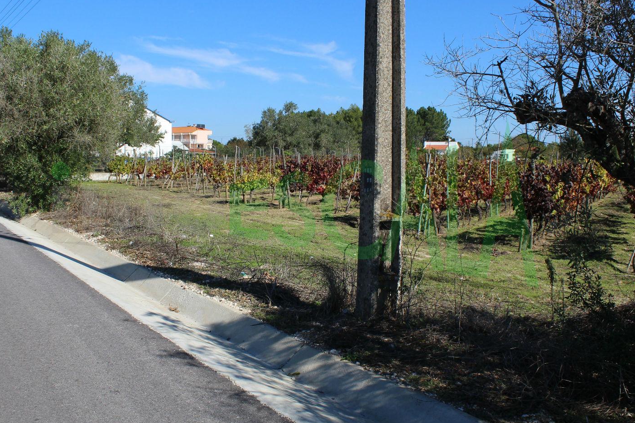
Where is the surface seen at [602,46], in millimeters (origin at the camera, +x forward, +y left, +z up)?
(4291, -2015, 1172)

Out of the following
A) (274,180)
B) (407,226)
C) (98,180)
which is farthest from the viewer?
(98,180)

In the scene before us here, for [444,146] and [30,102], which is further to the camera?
[444,146]

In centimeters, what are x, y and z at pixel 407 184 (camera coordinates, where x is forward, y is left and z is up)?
(1668, -251, 76)

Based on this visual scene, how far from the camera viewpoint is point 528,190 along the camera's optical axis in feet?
47.3

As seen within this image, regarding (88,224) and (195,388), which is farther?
(88,224)

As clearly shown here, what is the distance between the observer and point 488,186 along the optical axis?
1787cm

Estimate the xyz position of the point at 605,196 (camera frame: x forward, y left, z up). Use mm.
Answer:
(22786, -10802, 565)

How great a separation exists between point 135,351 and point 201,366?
79 cm

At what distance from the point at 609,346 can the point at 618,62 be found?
79.9 inches

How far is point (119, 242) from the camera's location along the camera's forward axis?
1180cm

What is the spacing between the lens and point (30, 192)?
16.4m

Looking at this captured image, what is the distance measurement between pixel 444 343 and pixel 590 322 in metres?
1.23

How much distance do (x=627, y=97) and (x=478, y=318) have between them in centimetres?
271

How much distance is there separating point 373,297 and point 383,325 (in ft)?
1.00

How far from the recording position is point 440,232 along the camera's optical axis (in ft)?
55.1

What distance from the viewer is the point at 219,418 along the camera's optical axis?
4390 mm

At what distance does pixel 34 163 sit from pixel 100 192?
309 cm

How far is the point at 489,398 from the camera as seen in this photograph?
444cm

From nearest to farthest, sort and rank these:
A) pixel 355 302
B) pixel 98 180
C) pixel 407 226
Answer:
pixel 355 302 → pixel 407 226 → pixel 98 180

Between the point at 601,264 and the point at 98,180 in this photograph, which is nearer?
the point at 601,264

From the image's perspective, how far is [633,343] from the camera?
4.37 m

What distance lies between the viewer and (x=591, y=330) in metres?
4.90
